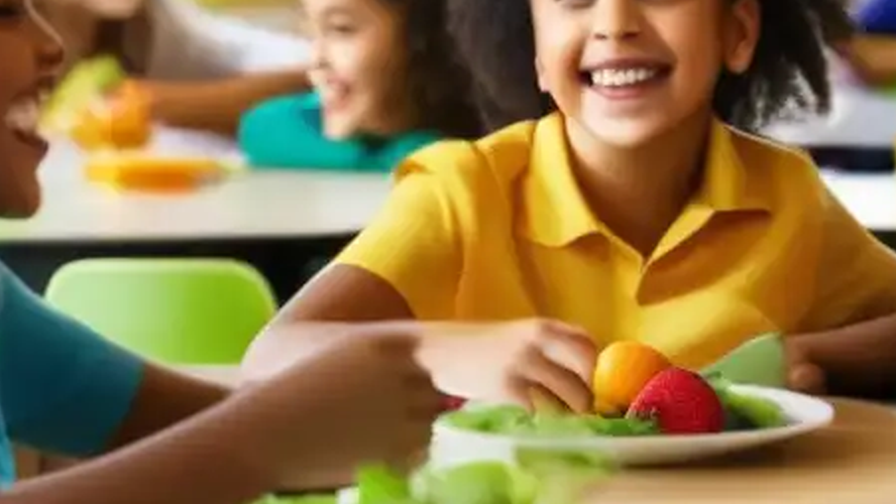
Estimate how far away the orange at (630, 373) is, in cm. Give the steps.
Opposite edges: (654, 347), (594, 411)
Physical size ≈ 5.3 cm
Size in pixels = √((654 − 594)² + (411 − 347)²) = 88 px
Focal length ≈ 3150 px
Distance = focal length × physical size / size in pixels = 3150 × 5.3 / 88 = 189.7 cm
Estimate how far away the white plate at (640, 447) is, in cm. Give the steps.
Opposite edges: (430, 452), (833, 414)
Physical size ≈ 23.7 cm
Size in pixels = √((833 − 430)² + (452 − 414)²) = 405 px
Distance = focal length × physical size / size in pixels = 3150 × 23.7 / 405 = 184.3 cm
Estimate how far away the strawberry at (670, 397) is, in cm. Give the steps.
Opposite edges: (626, 410), (725, 410)
Physical size ≈ 5.9 cm
Size in pixels = 725 − 626 = 99 px
Distance = focal length × physical size / size in pixels = 3150 × 5.9 / 99 = 187.7 cm
